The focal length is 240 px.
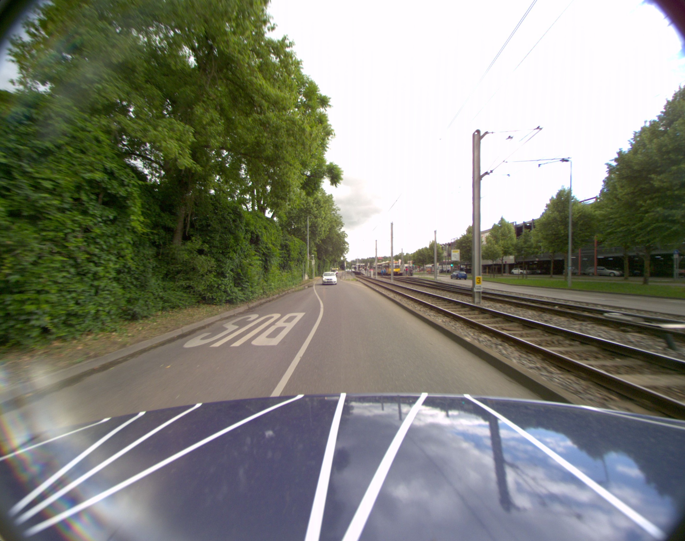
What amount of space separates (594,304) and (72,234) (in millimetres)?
17501

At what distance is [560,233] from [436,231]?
13.8 meters

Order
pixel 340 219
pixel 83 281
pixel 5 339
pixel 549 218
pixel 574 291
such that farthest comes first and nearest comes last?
pixel 340 219 → pixel 549 218 → pixel 574 291 → pixel 83 281 → pixel 5 339

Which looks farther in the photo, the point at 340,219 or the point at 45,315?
the point at 340,219

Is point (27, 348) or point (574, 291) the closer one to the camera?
point (27, 348)

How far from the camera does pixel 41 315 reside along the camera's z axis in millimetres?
4096

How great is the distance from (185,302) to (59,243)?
474cm

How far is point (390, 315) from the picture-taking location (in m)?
8.45

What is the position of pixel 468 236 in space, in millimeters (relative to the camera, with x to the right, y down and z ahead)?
(27791, -8193, 53698)

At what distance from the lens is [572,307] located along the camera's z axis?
968 cm

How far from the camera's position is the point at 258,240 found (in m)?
12.8

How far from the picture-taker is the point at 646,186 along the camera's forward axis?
610 inches

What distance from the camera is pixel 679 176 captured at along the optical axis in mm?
14215

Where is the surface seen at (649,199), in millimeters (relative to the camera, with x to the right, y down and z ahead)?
(19908, -4795, 15644)

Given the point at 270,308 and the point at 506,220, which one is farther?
the point at 506,220

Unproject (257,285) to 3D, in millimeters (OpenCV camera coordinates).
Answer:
(-4339, 642, 12028)

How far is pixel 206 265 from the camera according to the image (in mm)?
10123

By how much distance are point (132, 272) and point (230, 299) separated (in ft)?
11.5

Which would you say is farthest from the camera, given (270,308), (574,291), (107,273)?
(574,291)

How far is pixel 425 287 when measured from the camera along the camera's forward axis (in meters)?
20.7

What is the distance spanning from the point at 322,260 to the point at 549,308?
50790 millimetres

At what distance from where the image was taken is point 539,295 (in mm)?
14782

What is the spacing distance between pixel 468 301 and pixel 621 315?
5.02 metres
